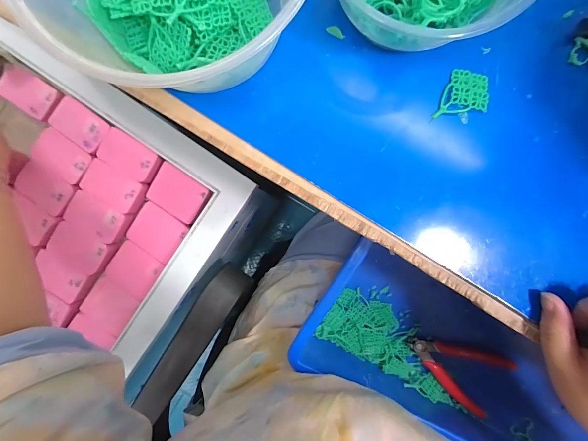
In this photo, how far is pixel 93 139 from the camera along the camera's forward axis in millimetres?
405

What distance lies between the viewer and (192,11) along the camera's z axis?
20.2 cm

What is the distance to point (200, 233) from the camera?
39.1cm

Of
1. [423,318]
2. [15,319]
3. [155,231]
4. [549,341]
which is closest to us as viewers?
[549,341]

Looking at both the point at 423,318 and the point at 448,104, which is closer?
the point at 448,104

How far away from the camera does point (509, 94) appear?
227mm

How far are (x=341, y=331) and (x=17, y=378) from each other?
11.82 inches

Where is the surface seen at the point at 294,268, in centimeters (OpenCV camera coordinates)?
(0.2, 7.2, 46.5)

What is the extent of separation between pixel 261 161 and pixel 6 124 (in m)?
0.428

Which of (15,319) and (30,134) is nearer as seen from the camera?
(15,319)

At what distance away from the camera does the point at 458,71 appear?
0.731ft

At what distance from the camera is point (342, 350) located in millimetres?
384

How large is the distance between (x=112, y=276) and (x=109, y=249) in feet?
0.118

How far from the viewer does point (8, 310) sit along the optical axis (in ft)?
0.874

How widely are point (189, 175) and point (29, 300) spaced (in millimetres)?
203

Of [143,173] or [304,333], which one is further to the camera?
[143,173]

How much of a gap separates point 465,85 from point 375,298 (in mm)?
246

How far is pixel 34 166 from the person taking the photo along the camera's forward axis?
0.410 metres

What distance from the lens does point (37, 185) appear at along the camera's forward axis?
0.404 meters

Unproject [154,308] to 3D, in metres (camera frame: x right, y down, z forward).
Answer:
(-0.175, 0.111, 0.393)

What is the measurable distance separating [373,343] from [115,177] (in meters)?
0.387

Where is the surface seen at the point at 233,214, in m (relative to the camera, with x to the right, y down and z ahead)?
(-0.075, -0.007, 0.387)

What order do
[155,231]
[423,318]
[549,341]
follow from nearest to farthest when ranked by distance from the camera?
[549,341], [423,318], [155,231]
